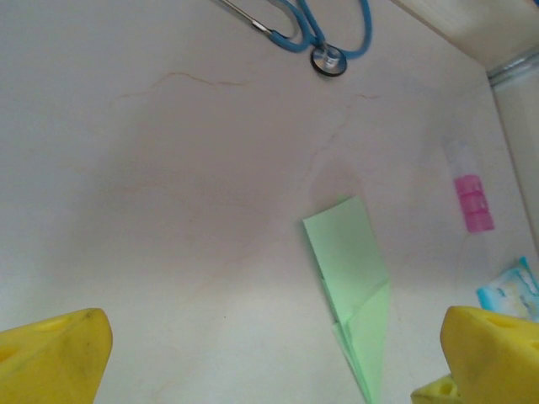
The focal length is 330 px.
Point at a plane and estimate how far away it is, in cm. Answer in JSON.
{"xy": [349, 286], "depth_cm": 32.8}
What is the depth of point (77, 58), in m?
0.240
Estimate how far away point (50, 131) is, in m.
0.217
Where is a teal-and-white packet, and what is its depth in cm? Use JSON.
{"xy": [509, 290], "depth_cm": 49.0}
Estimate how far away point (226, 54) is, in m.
0.320
